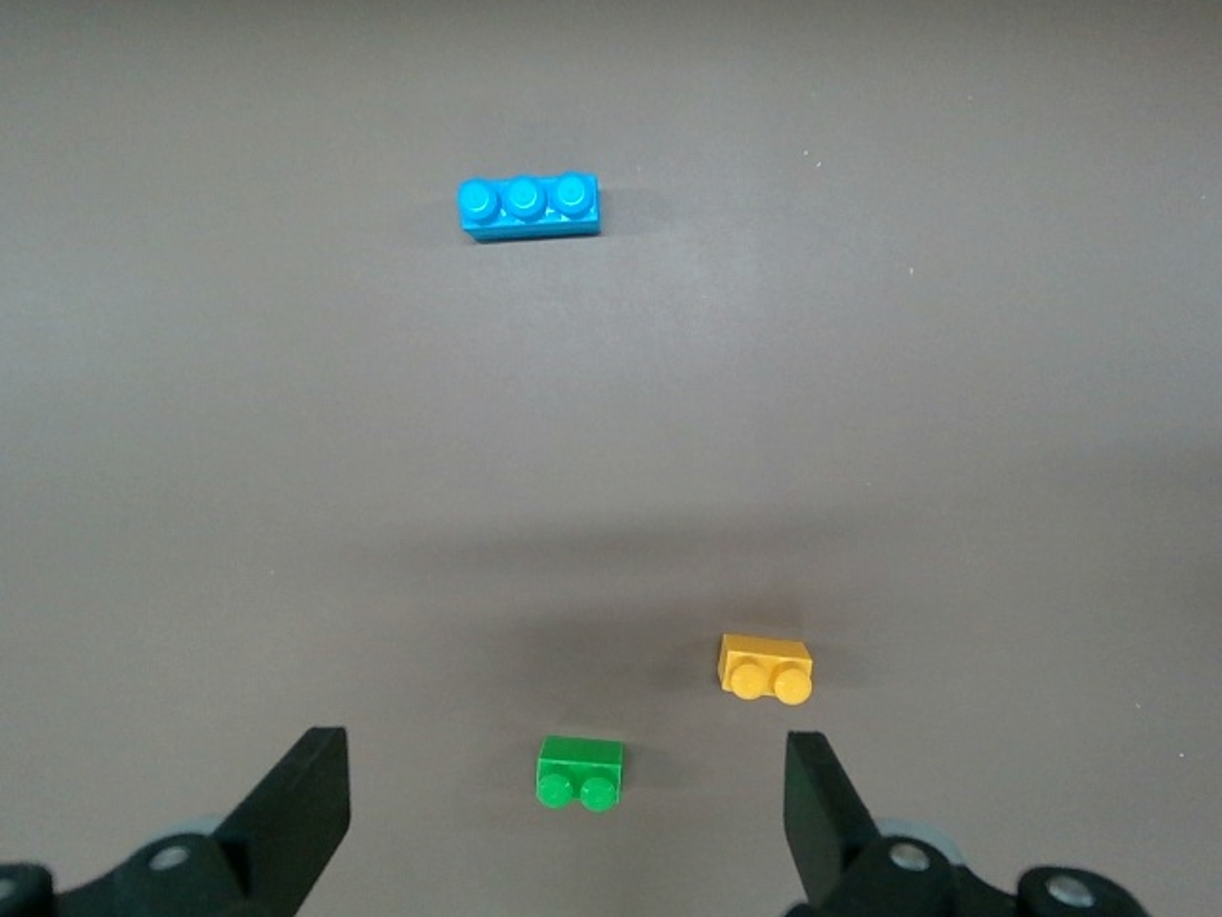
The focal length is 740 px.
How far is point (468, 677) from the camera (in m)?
0.580
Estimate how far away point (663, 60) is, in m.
0.515
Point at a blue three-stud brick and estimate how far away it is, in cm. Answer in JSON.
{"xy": [529, 205], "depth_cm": 47.9}
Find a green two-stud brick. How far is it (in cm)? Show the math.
Location: (579, 772)
Edge pixels: (535, 771), (621, 777)
Size in pixels = √((621 - 535)² + (777 - 771)²) = 86 px
True size ≈ 6.4 cm
Distance from the camera = focal length × true size / size in pixels = 740 × 6.4 / 86 = 55.1 cm
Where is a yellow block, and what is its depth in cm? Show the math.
Location: (768, 669)
Edge pixels: (719, 664), (812, 675)
Size in pixels = √((812 - 719)² + (675 - 664)²) = 94 px
True size ≈ 6.6 cm
Distance from the camera = focal length × true size / size in pixels = 740 × 6.6 / 94 = 52.0 cm
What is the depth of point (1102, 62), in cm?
50.9
